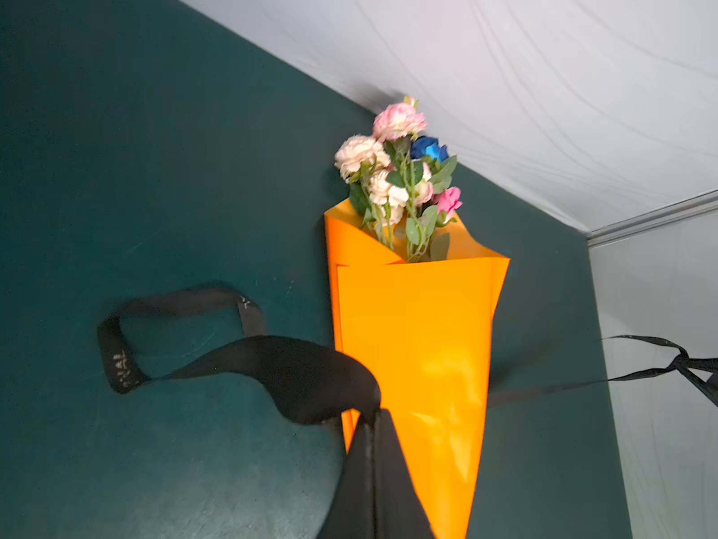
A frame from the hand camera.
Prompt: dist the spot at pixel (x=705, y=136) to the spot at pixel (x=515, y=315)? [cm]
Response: 39.8

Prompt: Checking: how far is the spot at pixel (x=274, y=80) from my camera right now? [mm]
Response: 432

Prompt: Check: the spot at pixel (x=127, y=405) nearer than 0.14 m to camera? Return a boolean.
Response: False

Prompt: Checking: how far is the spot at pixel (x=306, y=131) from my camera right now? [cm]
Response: 43.6

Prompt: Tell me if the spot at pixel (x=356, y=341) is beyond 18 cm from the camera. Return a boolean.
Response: True

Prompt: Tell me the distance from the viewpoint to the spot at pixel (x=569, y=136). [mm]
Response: 488

